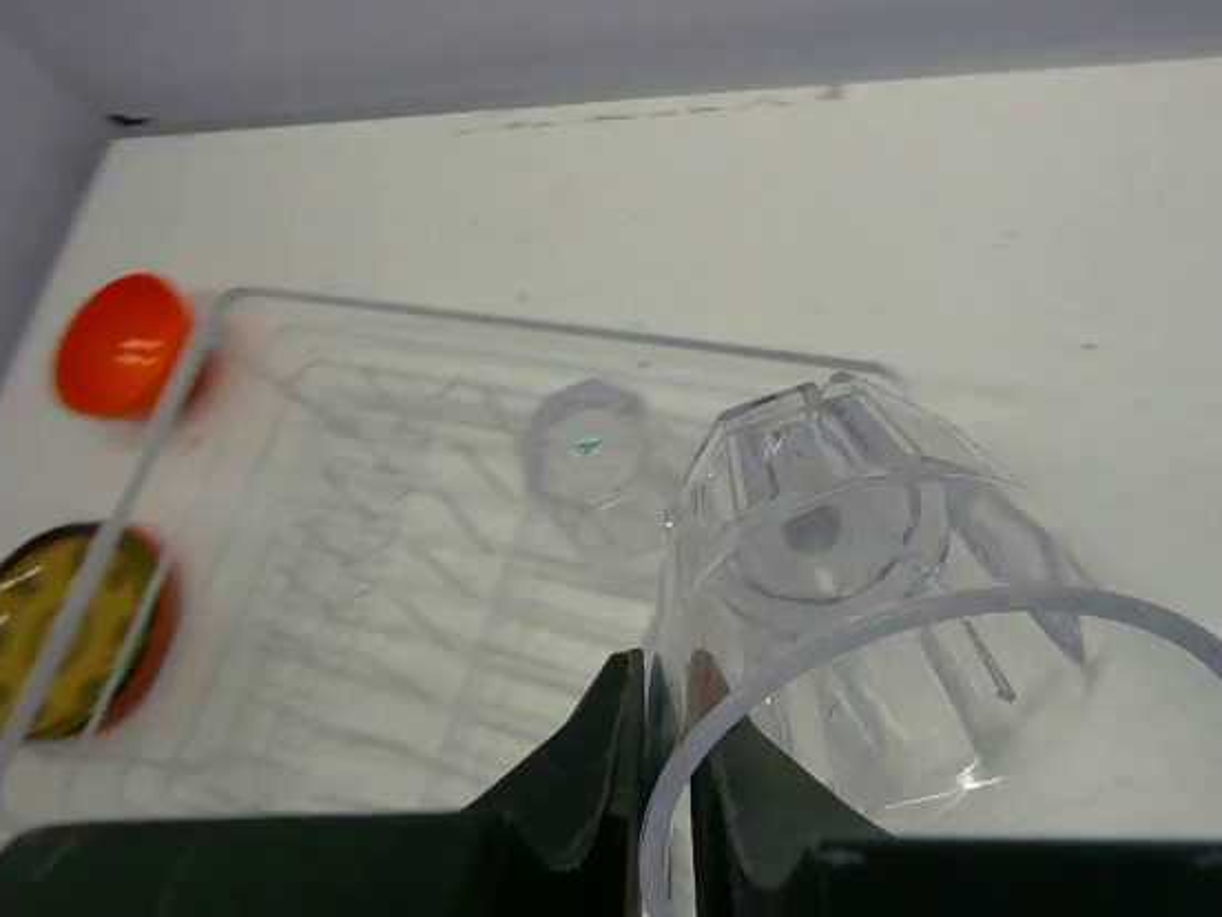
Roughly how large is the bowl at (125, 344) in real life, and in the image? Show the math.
True span ≈ 11.7 cm
Edge pixels: (84, 418), (156, 275)
Apparent span = √((156 - 84)² + (418 - 275)²) = 160 px
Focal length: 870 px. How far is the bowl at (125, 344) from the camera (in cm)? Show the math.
Distance from the camera = focal length · true span / apparent span = 870 · 11.7 / 160 = 63.6 cm
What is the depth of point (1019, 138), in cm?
51.6
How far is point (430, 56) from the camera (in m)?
0.676
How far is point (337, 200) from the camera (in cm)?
68.1
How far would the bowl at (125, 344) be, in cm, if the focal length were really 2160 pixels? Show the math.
Distance from the camera = focal length · true span / apparent span = 2160 · 11.7 / 160 = 157.9 cm
